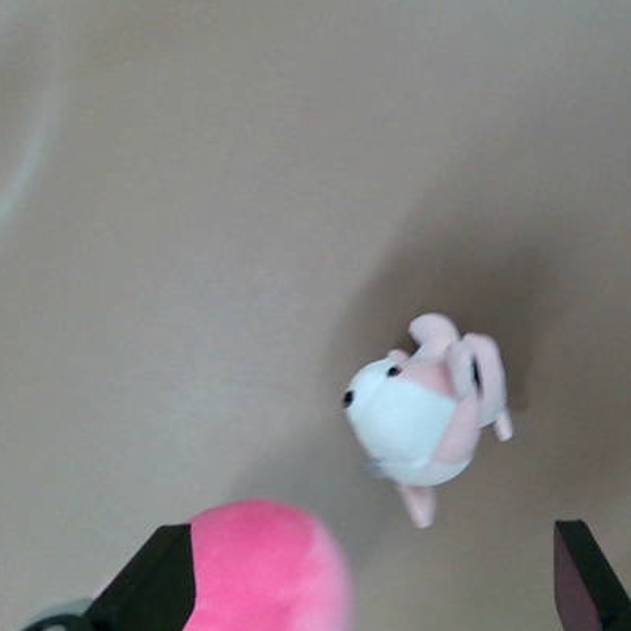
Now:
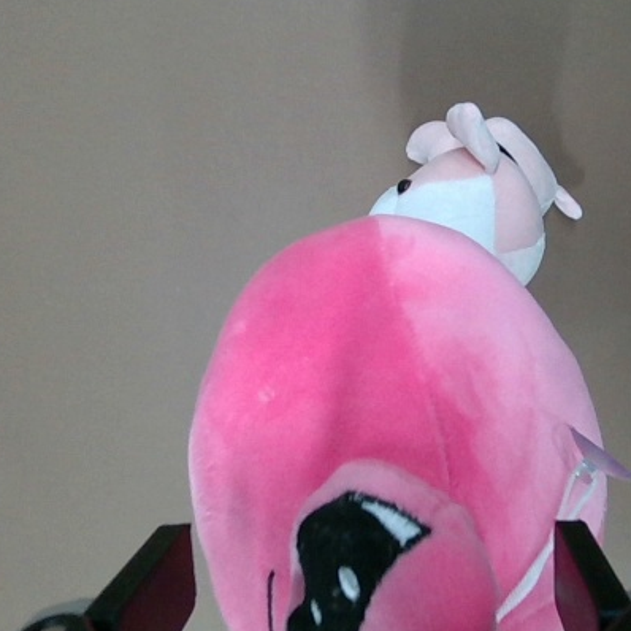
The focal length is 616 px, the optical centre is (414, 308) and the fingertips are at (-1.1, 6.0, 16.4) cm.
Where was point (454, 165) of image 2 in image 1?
[435, 376]
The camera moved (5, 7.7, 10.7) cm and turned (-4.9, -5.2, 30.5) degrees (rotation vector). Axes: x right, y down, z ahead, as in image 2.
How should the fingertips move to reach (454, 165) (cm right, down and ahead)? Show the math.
In image 1: (435, 376)
Lens distortion: small
Without the rotation = (435, 376) rotated by (4.9, 5.2, -30.5) degrees = (507, 291)
Parallax in y = 291 − 165 = 126 px
Pixels from centre = 291 − 308 = -17 px
Depth = (focal length × move down − pixels from centre × move ahead) / parallax = (616 × 7.7 − (-17) × 10.7) / 126 = (4743.2 − (-181.9)) / 126 = 4925.1 / 126 = 39.1 cm
Right of the camera = (x − centre x) × depth / focal length = (454 − 414) × 39.1 / 616 = 2.5 cm
Down from the camera = (y − centre y) × depth / focal length = (165 − 308) × 39.1 / 616 = -9.1 cm
Offset = (right, down, depth) − fingertips = (2.5, -9.1, 39.1) − (-1.1, 6.0, 16.4) = (3.6, -15.1, 22.7) cm
Is that point where the fingertips would close? no
